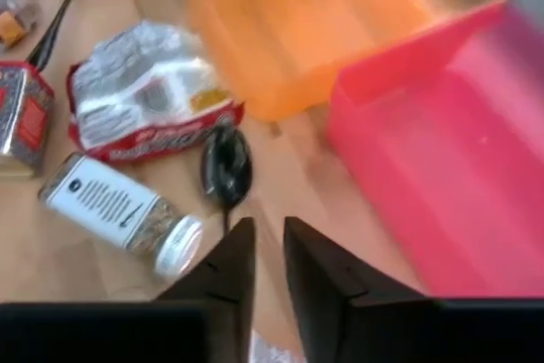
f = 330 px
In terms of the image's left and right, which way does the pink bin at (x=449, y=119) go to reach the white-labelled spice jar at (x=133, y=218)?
left
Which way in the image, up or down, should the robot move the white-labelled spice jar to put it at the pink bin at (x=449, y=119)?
up
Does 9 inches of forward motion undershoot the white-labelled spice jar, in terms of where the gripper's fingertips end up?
nope
